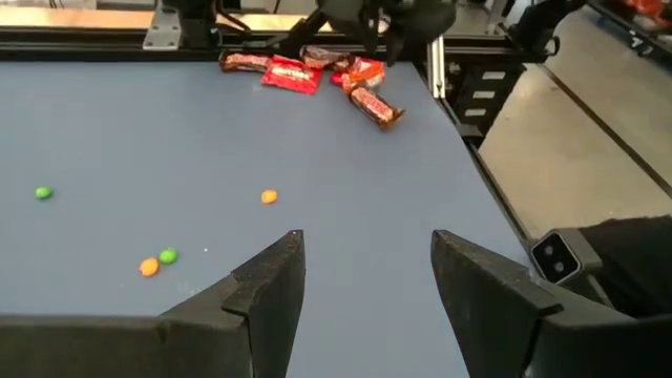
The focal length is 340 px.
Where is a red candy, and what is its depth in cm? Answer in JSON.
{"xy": [290, 75], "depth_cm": 52.0}
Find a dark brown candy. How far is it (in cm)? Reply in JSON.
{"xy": [381, 111], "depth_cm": 46.9}
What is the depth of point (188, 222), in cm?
34.7
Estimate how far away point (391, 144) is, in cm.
45.8
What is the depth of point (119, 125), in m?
0.427
